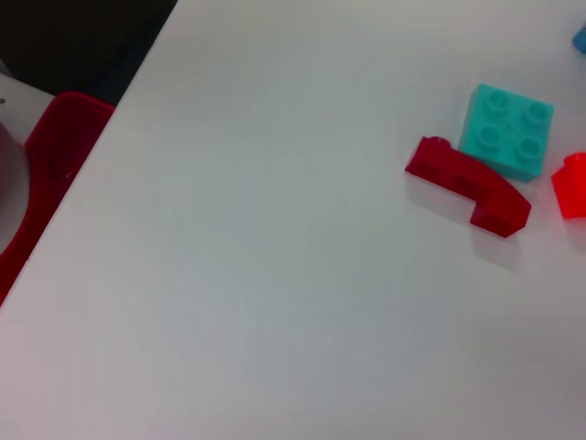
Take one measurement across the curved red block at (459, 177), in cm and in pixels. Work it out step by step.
Physical size ≈ 4.7 cm
Edge pixels: (417, 144), (521, 227)
Size in the image = √((521 − 417)² + (227 − 144)²) = 133 px
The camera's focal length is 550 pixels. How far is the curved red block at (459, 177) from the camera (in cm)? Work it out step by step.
Distance = focal length × physical size ÷ size in the image = 550 × 4.7 ÷ 133 = 19.4 cm
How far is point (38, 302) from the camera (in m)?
0.194
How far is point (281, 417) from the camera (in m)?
0.189
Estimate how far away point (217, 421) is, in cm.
18.7
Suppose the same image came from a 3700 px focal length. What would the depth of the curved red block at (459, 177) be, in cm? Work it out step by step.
Distance = focal length × physical size ÷ size in the image = 3700 × 4.7 ÷ 133 = 130.8 cm
